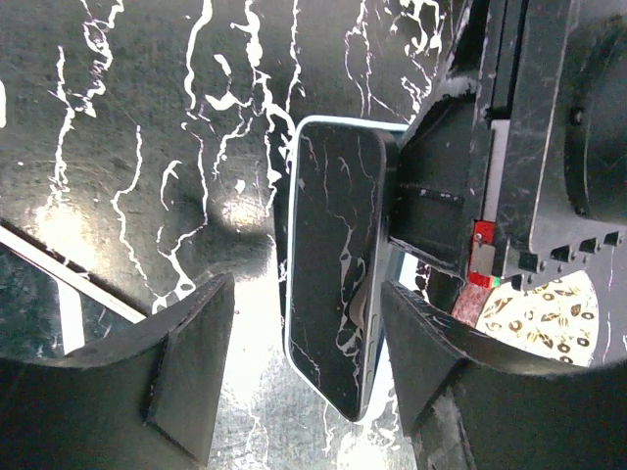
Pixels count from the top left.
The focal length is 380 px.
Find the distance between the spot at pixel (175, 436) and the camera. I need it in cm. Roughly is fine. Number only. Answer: 8
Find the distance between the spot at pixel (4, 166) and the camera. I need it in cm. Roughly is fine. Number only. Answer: 18
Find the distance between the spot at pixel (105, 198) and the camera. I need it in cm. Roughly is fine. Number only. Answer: 20
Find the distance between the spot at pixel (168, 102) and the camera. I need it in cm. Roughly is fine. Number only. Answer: 20
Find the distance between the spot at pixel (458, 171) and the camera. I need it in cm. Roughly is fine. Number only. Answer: 13
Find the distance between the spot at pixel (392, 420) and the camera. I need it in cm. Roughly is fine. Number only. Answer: 28
